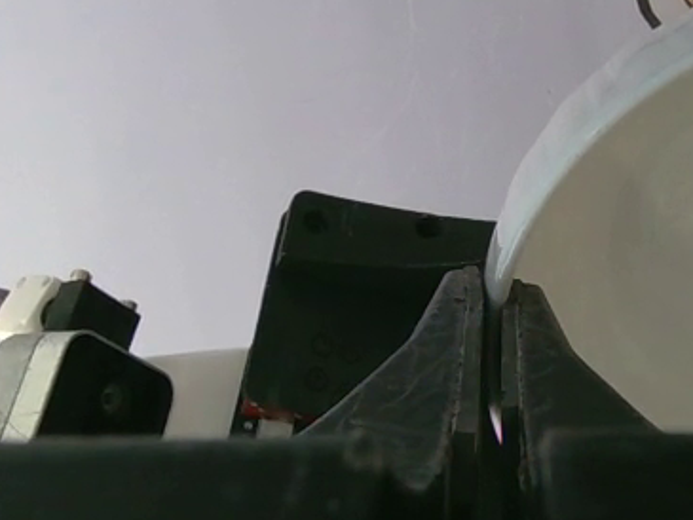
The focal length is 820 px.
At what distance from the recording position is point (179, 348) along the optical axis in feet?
2.921

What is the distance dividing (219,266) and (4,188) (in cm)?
21.6

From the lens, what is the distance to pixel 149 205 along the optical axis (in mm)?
866

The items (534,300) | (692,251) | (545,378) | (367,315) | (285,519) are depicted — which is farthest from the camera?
(367,315)

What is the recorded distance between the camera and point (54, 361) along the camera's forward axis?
214mm

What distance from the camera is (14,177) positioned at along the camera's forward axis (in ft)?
2.858

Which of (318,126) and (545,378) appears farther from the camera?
(318,126)

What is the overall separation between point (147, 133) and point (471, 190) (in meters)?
0.326

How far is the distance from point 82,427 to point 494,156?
2.182 feet

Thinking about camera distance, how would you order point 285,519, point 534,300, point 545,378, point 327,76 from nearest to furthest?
point 285,519 < point 545,378 < point 534,300 < point 327,76

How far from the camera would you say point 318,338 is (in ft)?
0.786

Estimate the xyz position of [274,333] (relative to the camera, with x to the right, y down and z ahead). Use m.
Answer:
(-0.019, 0.020, 0.238)

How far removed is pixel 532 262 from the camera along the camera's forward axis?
147mm

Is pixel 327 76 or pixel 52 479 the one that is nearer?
pixel 52 479

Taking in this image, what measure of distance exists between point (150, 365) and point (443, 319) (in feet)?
0.494

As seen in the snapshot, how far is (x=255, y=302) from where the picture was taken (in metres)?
0.877

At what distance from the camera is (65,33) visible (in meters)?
0.841

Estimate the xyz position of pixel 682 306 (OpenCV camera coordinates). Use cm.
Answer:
(7.1, 1.0, 16.6)

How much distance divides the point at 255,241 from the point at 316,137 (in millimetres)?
122

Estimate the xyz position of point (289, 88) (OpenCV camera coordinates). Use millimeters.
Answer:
(-54, -172, 834)

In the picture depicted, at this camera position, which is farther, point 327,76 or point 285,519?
point 327,76

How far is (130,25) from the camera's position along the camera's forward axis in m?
0.835

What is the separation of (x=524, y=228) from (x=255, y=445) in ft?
0.295
